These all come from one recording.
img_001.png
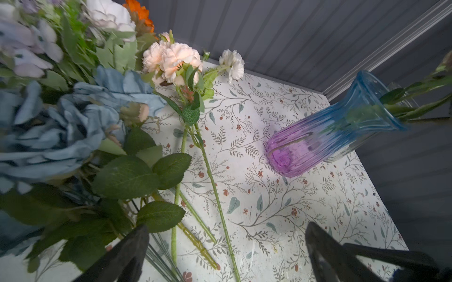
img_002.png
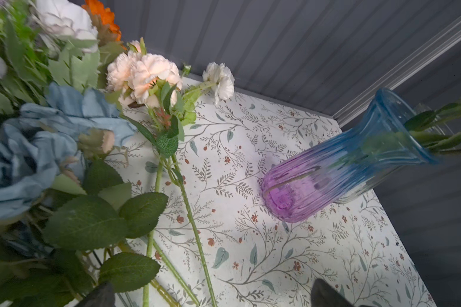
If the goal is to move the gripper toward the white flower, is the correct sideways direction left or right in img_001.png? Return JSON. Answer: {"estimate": "left"}
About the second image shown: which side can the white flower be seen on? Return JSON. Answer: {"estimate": "left"}
